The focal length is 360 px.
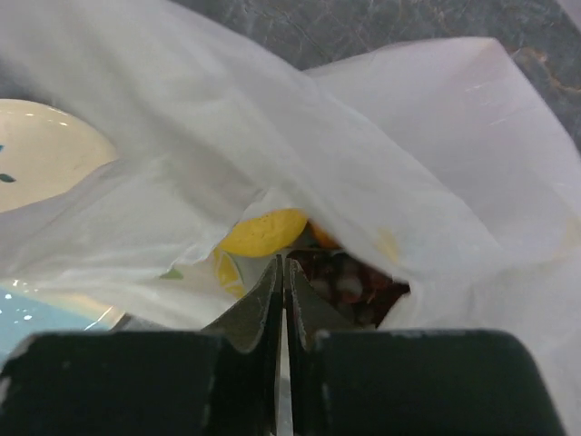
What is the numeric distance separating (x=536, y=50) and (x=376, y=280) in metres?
0.259

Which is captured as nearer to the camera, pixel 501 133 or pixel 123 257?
pixel 123 257

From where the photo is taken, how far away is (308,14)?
0.298 metres

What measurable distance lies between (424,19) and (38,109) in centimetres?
32.6

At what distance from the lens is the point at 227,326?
3.16 inches

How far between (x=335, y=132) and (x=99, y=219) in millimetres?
163

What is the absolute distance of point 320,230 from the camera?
0.829 ft

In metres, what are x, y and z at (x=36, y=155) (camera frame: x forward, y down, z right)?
(0.276, -0.049, -0.198)

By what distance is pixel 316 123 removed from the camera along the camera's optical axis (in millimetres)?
242

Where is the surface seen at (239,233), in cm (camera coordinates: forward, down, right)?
(23.7, 1.0, -3.3)

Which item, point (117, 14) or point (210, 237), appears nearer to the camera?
point (210, 237)

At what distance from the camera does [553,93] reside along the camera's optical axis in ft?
1.037

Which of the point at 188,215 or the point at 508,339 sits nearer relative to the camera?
the point at 508,339

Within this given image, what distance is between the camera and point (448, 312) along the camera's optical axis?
0.850 ft

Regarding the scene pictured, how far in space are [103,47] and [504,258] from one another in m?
0.351

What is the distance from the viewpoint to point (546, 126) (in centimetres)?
28.1

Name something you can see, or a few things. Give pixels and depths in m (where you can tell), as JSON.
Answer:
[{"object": "yellow lemon", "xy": [263, 232], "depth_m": 0.239}, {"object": "citrus slice", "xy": [222, 271]}, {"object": "bag", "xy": [408, 136], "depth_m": 0.269}]

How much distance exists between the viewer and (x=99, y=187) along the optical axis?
0.227 metres
